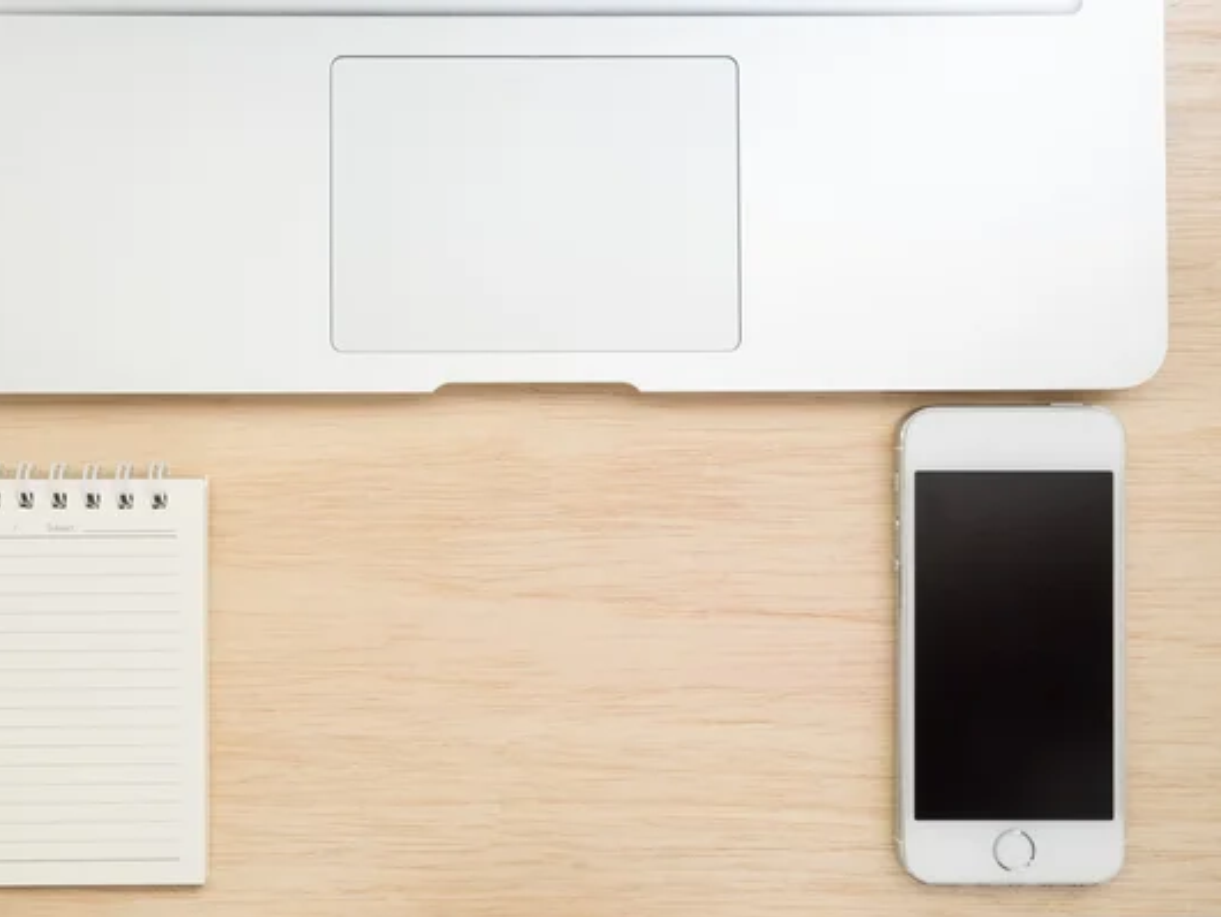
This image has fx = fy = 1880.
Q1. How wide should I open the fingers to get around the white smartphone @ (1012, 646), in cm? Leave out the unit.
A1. 5.8

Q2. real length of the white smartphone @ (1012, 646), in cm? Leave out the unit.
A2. 12.3

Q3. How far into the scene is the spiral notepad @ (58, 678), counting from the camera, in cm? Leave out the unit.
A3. 49.1

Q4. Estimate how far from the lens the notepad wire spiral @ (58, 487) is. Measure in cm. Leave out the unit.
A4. 49.2

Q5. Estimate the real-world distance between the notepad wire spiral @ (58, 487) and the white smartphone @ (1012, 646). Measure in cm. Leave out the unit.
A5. 25.3

